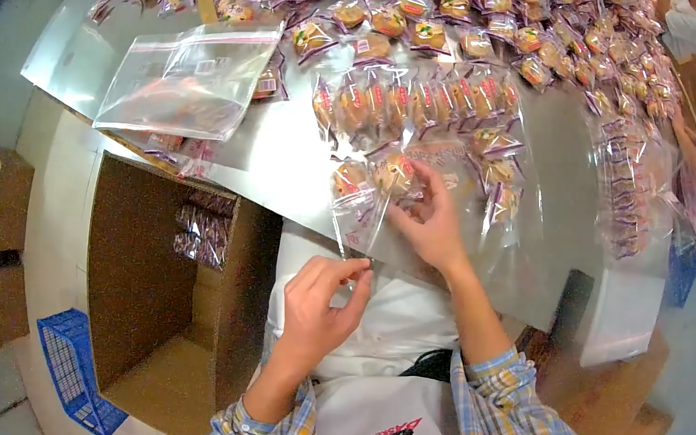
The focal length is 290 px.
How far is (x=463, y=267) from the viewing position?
33.0 centimetres

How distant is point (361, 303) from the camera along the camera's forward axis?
11.59 inches

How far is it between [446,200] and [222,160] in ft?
1.086

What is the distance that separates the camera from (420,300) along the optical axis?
439 millimetres

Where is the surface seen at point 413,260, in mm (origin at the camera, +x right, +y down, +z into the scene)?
(95, 63, 411)

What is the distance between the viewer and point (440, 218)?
1.121 ft

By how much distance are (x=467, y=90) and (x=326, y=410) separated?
0.504m

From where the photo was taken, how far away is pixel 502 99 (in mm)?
380

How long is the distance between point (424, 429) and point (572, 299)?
1.427 ft

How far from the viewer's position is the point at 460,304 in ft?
1.096

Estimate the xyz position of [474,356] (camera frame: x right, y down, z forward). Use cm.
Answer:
(16.7, 18.8, 32.8)

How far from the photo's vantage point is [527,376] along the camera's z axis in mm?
275

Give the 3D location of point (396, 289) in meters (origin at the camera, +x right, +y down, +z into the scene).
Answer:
(0.080, 0.120, 0.463)

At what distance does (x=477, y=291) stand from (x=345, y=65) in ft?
1.314

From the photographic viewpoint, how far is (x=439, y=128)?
1.383 ft

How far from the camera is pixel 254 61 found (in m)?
0.368
